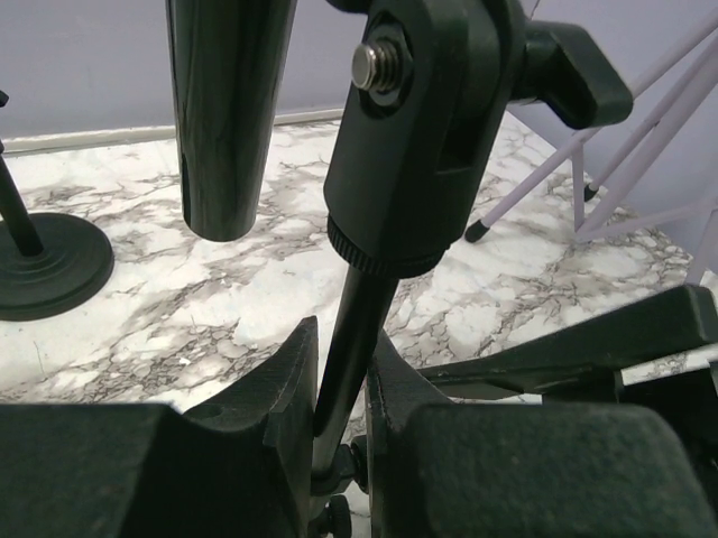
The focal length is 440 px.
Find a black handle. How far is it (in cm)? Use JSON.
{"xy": [569, 75], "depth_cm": 6.2}
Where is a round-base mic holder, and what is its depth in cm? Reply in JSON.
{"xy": [43, 285], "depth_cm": 34.4}
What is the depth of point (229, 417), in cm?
7.0
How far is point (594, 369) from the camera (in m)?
0.163
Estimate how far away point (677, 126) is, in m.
0.417
